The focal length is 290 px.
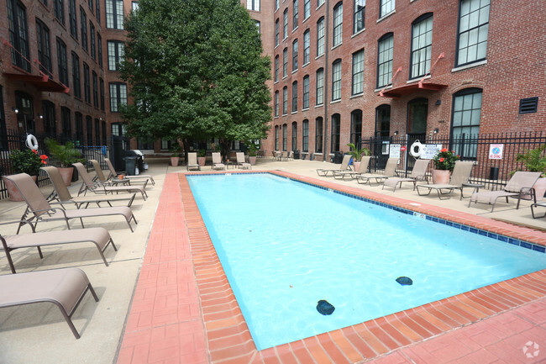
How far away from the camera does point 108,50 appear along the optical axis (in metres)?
26.8

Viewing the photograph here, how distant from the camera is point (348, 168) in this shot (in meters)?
13.6

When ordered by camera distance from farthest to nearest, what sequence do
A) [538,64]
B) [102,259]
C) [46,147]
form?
[46,147] → [538,64] → [102,259]

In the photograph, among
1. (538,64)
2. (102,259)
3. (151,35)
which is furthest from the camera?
(151,35)

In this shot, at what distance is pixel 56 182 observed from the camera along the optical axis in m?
4.54

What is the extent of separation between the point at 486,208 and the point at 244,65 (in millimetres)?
14906

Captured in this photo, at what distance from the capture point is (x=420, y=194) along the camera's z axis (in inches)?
305

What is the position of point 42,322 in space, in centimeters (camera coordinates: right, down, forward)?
(-172, 105, 214)

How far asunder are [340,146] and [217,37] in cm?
986

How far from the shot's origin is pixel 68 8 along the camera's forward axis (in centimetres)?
1641

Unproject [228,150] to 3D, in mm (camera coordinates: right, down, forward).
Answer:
(-2933, -2067, 19016)

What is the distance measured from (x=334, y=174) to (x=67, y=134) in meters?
14.8

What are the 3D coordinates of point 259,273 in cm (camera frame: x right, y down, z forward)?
(-18, 121, 377)

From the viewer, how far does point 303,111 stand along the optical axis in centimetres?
2359

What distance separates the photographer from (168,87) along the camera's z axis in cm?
1573

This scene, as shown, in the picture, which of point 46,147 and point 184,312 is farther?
point 46,147

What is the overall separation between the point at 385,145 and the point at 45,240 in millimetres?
14445

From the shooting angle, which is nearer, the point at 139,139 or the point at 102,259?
the point at 102,259

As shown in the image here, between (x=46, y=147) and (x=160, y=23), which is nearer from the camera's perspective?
(x=46, y=147)

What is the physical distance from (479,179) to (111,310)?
11.7 m

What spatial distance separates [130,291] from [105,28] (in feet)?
104

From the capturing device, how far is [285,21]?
26594 mm

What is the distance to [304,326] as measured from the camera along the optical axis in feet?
8.77
